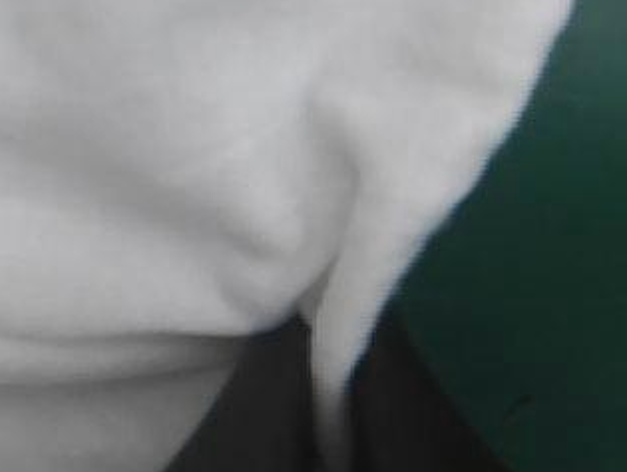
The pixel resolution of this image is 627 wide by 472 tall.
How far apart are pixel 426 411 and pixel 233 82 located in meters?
0.04

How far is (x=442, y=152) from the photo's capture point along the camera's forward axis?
0.11 meters

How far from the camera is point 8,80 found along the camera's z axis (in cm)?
10.4

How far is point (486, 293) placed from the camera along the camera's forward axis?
4.58 inches

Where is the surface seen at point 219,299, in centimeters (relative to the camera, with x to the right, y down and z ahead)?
(-1.1, 0.7, 11.4)

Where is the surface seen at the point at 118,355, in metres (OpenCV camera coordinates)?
(-0.023, 0.014, 0.117)

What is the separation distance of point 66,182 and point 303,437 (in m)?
0.04

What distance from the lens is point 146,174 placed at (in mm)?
108

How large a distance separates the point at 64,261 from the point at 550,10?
0.06m

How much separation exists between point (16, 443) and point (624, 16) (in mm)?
86

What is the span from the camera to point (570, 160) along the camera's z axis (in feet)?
0.36

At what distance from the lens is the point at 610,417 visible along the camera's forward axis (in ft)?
0.41

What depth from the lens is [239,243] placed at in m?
0.11

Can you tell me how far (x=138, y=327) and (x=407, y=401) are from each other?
34mm

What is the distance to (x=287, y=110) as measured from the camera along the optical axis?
0.11 meters

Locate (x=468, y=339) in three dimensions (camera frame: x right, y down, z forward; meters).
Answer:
(0.018, 0.012, 0.119)

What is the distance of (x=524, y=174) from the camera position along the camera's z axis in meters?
0.11

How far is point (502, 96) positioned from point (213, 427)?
1.77 inches
